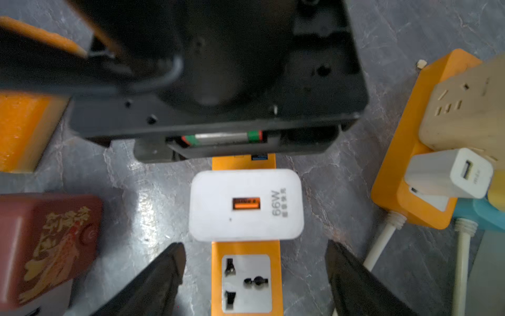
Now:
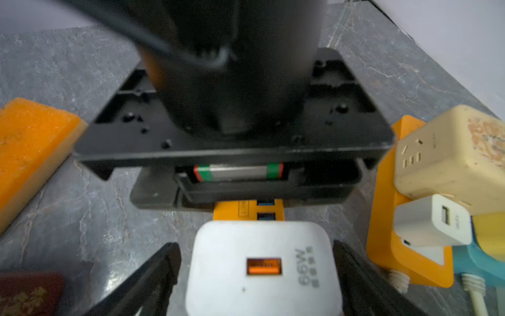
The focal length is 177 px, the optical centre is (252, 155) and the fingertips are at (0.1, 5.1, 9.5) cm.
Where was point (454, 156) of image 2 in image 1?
[503, 107]
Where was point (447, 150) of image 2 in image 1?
[496, 101]
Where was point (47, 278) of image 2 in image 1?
[88, 200]
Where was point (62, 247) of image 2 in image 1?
[94, 175]
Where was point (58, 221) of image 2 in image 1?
[84, 153]
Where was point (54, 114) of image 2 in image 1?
[47, 39]
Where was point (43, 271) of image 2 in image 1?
[83, 195]
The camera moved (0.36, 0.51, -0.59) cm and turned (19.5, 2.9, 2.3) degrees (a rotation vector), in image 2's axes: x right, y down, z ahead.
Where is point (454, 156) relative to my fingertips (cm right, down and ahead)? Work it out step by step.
Same point in image 1: (503, 107)
Lens distortion: small, but non-square pixels can throw off triangulation
Depth by eye ≈ 11.9 cm
Right of the camera = (x - centre x) · depth / focal length = (454 - 252) · 11.9 / 177 = 13.6 cm
Down from the camera = (y - centre y) · depth / focal length = (156 - 155) · 11.9 / 177 = 0.1 cm
Offset = (right, down, depth) - fingertips = (13.6, 0.1, 11.9) - (0.1, 5.1, 9.5) = (13.5, -5.0, 2.4) cm
Would the fingertips close on that exact spot? no
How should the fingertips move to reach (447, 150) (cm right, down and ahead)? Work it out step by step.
Same point in image 1: (496, 101)
Lens distortion: small, but non-square pixels can throw off triangulation
Depth by eye ≈ 12.6 cm
Right of the camera = (x - centre x) · depth / focal length = (447 - 252) · 12.6 / 177 = 13.9 cm
Down from the camera = (y - centre y) · depth / focal length = (150 - 155) · 12.6 / 177 = -0.4 cm
Offset = (right, down, depth) - fingertips = (13.9, -0.4, 12.6) - (0.1, 5.1, 9.5) = (13.8, -5.5, 3.1) cm
Would the fingertips close on that exact spot? no
